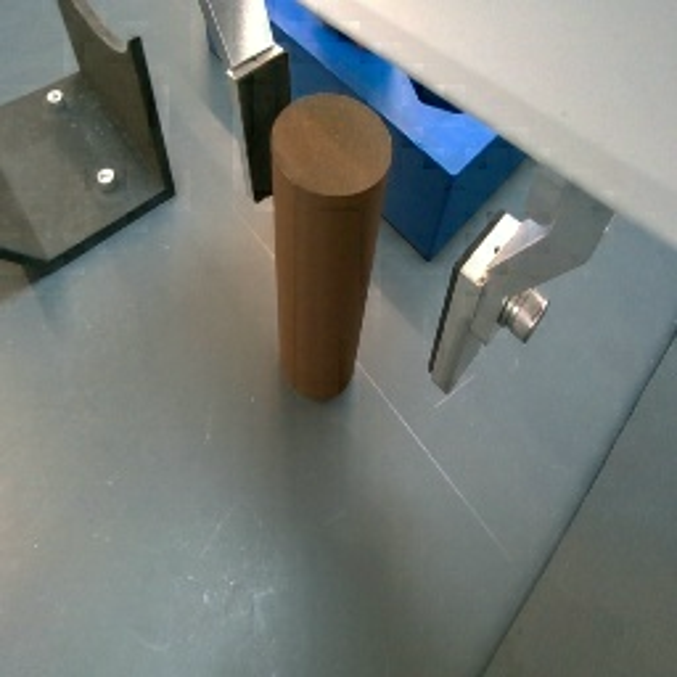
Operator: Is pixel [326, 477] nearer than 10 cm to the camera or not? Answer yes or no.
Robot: no
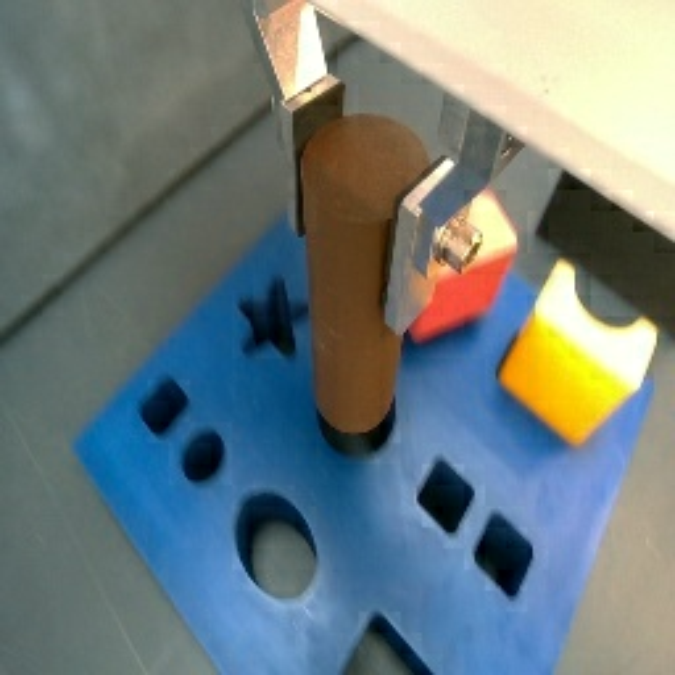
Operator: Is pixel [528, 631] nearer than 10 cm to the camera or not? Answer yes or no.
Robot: no
